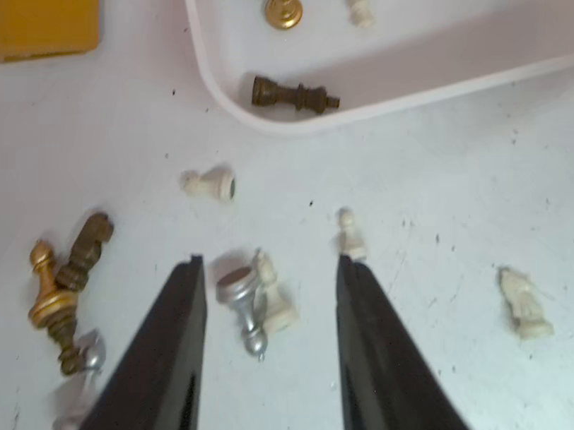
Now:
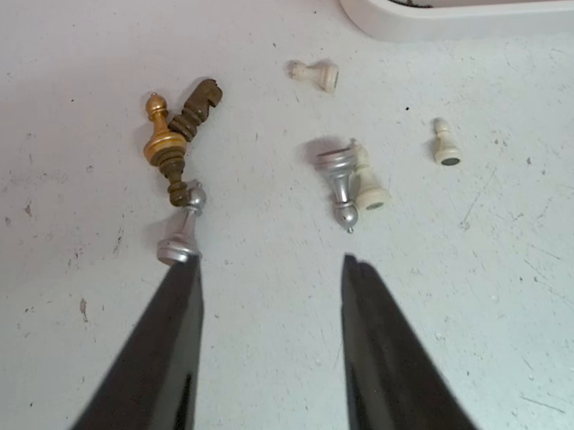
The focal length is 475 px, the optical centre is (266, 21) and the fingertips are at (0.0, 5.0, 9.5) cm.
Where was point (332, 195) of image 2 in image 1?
[239, 321]
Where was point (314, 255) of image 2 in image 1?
[227, 393]
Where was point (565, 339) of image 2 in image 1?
[487, 429]
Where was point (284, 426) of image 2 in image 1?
out of view
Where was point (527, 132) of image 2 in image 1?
[433, 206]
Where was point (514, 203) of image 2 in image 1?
[427, 288]
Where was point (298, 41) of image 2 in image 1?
[191, 147]
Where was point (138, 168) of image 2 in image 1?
[29, 331]
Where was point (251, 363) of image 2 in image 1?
out of view
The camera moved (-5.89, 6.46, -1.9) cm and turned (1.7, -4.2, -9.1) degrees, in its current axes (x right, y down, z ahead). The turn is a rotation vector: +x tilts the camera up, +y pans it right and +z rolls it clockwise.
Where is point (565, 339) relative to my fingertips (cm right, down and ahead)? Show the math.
In image 1: (487, 429)
Lens distortion: small
With the camera's turn undone = (487, 429) rotated by (-1.7, 4.2, 9.1) degrees = (464, 503)
Disparity in y = 503 - 339 = 164 px
Pixels from centre = 503 - 21 = 482 px
Depth = (focal length * move down - pixels from centre * move ahead) / disparity = (475 * 6.46 - 482 * (-1.9)) / 164 = (3068.5 - (-915.8)) / 164 = 3984.3 / 164 = 24.3 cm
Right of the camera ≈ 15.3 cm
Down from the camera ≈ 15.3 cm
Offset = (right, down, depth) - fingertips = (15.3, 15.3, 24.3) - (0.0, 5.0, 9.5) = (15.3, 10.3, 14.8) cm
Would closing now pinch that exact spot? no
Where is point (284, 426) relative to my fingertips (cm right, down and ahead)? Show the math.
In image 1: out of view, so can't triangulate
Depth ≈ 23.7 cm
Right of the camera ≈ 0.9 cm
Down from the camera ≈ 19.0 cm
Offset = (right, down, depth) - fingertips = (0.9, 19.0, 23.7) - (0.0, 5.0, 9.5) = (0.9, 14.0, 14.2) cm
Would closing now pinch that exact spot? no
